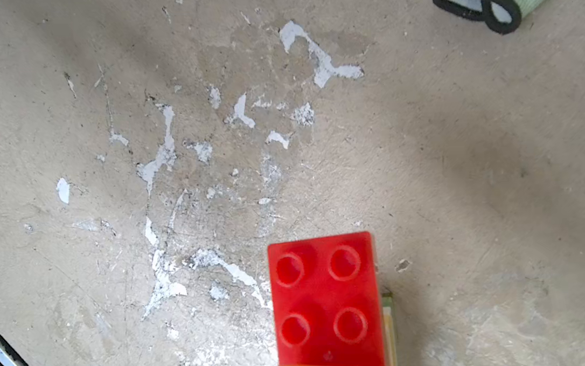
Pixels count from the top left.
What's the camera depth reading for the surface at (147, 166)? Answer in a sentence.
The surface at (147, 166) is at a depth of 27.5 centimetres.
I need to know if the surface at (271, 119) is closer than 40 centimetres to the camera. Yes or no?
Yes
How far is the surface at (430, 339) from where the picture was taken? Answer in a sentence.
In this image, the depth of the surface at (430, 339) is roughly 21.4 centimetres.
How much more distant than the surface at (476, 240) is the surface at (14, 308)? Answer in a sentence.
Subtracting the depth of the surface at (476, 240) from that of the surface at (14, 308) gives 9.1 centimetres.
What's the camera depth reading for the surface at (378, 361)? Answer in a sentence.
The distance between the lens and the surface at (378, 361) is 9.3 centimetres.
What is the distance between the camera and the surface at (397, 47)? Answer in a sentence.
The distance between the lens and the surface at (397, 47) is 23.2 centimetres.
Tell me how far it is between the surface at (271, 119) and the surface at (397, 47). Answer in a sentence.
A string stretched from the surface at (271, 119) to the surface at (397, 47) would measure 9.0 centimetres.
